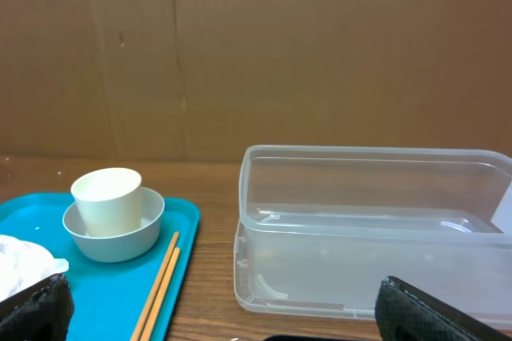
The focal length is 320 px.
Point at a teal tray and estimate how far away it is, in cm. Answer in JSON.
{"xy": [110, 286], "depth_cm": 34.1}
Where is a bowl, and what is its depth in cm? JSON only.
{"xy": [121, 247], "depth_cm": 35.0}
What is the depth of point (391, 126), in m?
0.566
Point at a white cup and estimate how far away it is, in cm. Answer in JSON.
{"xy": [105, 191], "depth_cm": 34.9}
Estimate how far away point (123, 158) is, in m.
0.667
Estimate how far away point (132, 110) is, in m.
0.616
